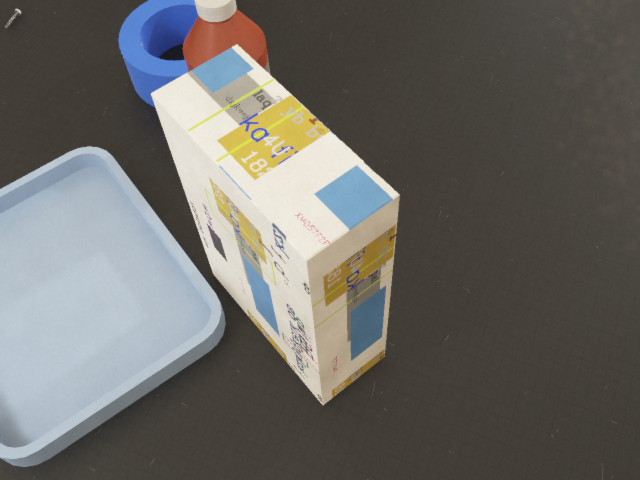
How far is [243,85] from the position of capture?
1.333ft

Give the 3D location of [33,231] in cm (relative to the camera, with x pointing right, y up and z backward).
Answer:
(-24.7, 0.7, -61.5)

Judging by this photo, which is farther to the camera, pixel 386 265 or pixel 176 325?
pixel 176 325

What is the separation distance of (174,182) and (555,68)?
38.2cm

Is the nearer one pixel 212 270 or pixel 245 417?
pixel 245 417

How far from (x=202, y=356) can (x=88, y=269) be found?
0.128m

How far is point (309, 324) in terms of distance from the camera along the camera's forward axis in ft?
1.360

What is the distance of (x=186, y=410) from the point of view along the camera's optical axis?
529mm

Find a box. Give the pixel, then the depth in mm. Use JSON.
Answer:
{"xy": [285, 217], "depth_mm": 358}

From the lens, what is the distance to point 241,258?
0.463m

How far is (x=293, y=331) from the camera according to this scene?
0.461 metres

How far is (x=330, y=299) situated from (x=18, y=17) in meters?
0.563

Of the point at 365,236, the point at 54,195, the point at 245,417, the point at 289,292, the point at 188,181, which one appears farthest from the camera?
the point at 54,195

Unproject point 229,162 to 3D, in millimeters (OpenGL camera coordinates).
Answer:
(-48, 41, -378)

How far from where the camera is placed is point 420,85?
0.690 m

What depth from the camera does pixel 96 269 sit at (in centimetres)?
59.2

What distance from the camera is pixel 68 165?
2.088 ft

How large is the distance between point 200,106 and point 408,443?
27.8 centimetres
